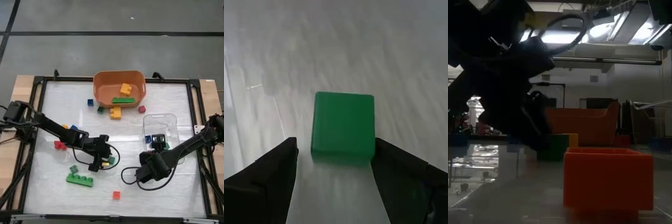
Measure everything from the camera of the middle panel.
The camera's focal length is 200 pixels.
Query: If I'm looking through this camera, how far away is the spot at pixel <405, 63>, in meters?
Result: That's 0.156 meters.
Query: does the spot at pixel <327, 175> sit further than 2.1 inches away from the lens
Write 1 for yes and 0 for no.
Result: 1
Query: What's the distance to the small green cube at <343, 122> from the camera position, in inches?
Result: It's about 3.9 inches away.
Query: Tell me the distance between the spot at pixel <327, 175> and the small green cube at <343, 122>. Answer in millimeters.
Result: Roughly 42 millimeters.
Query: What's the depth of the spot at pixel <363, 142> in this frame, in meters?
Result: Close to 0.096 meters.
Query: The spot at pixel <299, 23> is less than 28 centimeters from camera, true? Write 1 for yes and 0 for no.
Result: 1
